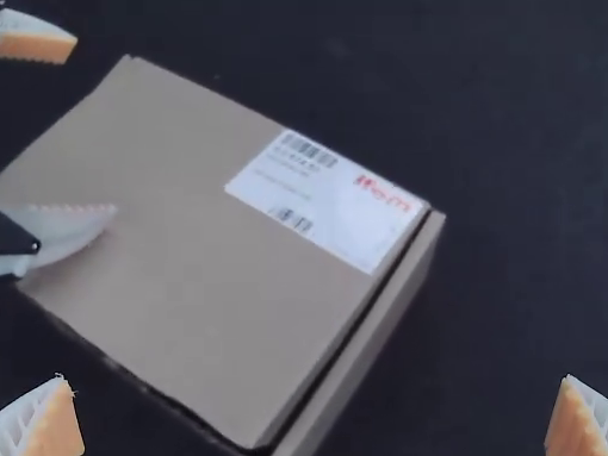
**how far is the lid at (204, 266) from the white label at (328, 199) in real life
Answer in centimetres. Digits only.**
5.7

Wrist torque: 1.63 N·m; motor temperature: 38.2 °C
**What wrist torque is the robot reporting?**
1.63 N·m

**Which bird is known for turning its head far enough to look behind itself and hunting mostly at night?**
The owl is known for turning its head very far and hunting mostly at night.

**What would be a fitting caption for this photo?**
A labelled cardboard box rests on a dark surface with gripper fingers around it.

**Tell me how long the white label at (328, 199) is, end to end. Answer in centimetres. Digits only.**
7.0

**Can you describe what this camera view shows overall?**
A closed cardboard box with a white printed label near one corner sits on a very dark surface. Pale gripper fingers, some with orange parts, reach in from the left side and the bottom corners. The picture is slightly blurry.

